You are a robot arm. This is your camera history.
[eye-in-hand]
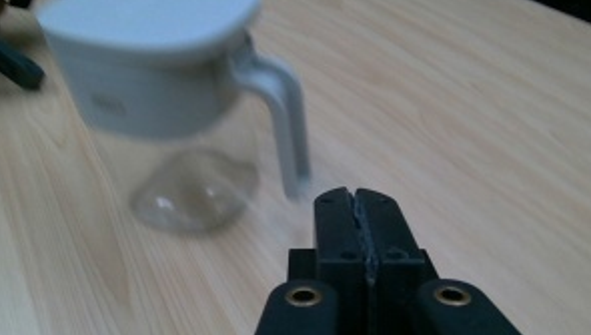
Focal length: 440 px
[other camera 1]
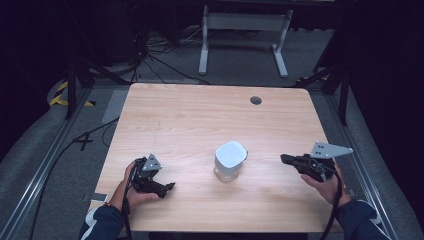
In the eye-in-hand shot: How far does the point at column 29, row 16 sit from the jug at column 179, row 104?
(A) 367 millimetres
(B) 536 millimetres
A
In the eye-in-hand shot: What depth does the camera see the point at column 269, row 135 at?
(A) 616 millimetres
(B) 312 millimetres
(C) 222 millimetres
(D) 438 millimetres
B
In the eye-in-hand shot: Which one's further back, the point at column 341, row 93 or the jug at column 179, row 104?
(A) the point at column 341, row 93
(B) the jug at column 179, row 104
A
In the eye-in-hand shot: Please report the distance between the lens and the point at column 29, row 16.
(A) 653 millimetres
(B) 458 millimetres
B
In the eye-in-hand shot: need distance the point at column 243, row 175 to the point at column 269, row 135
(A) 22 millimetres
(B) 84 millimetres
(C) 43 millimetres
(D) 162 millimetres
C
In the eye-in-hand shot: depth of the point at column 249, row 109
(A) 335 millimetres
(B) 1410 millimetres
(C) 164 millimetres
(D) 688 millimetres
A
